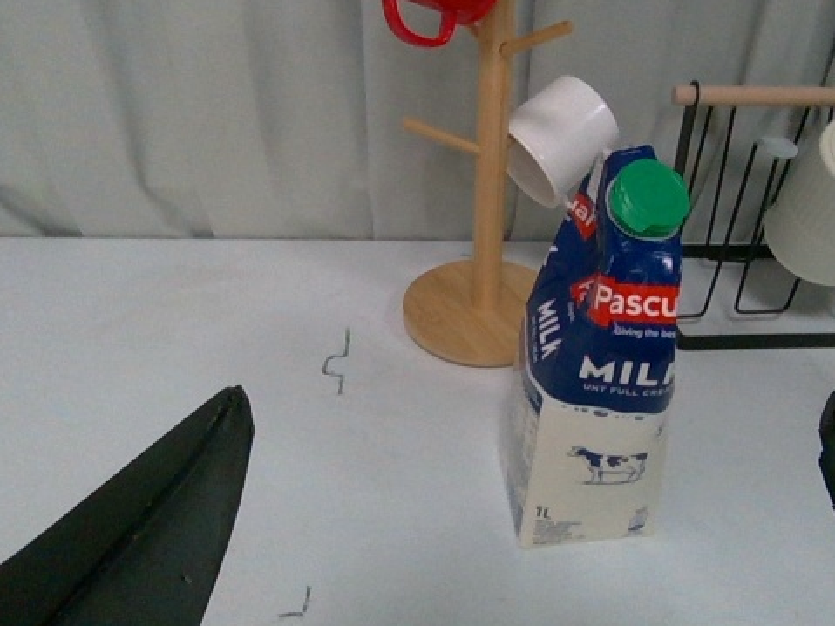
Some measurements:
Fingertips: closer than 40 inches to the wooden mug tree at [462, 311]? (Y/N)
Y
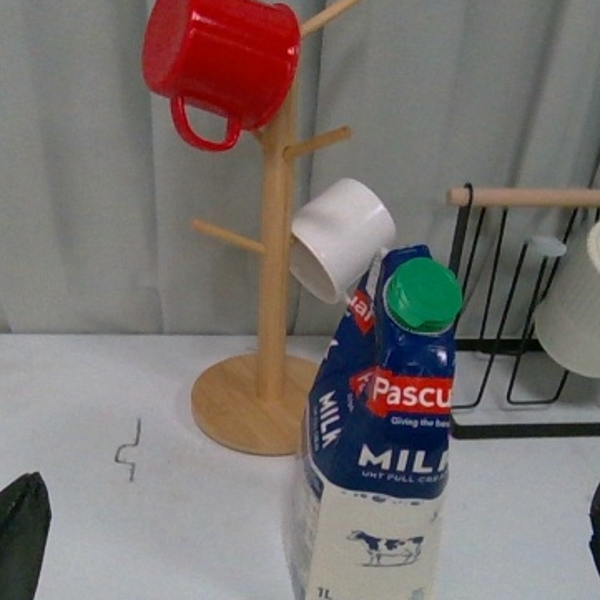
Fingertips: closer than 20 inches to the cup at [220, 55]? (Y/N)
Y
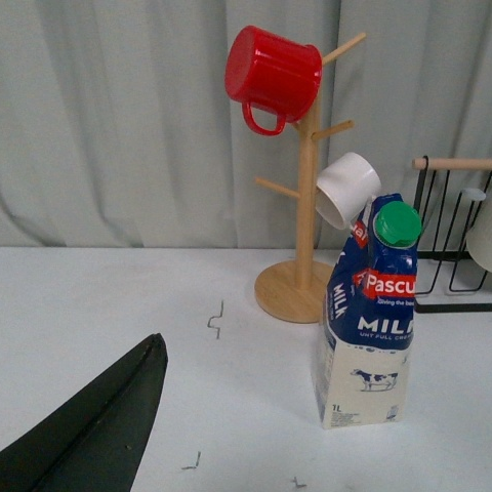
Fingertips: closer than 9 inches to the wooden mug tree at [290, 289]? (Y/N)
N
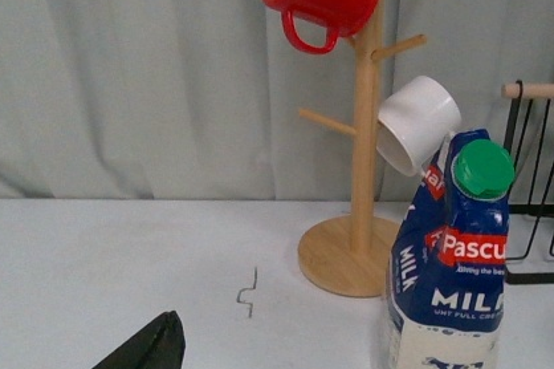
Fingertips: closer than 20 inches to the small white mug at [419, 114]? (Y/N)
Y
